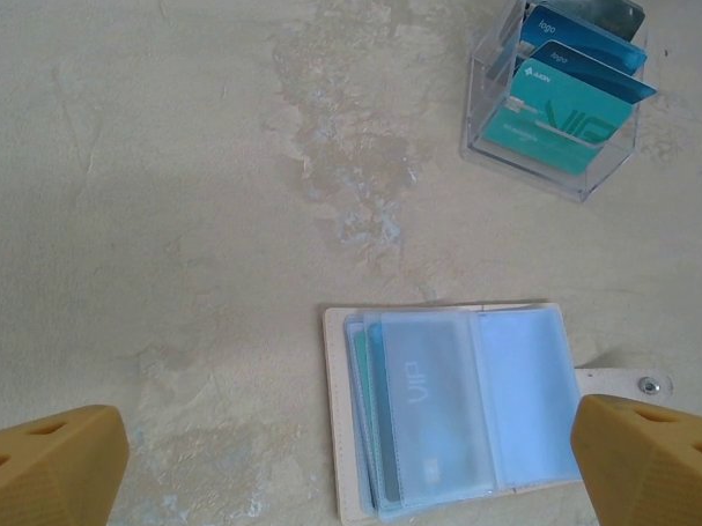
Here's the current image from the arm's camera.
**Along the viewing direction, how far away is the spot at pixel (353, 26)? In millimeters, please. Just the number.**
313

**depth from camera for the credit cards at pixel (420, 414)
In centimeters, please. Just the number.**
23.4

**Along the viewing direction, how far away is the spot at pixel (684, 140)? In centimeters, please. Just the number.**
40.8

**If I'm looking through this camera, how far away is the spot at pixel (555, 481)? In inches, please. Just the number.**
10.3

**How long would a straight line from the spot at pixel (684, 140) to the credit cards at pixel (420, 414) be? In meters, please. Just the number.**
0.369

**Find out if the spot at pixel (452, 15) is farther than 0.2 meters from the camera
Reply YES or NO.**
YES

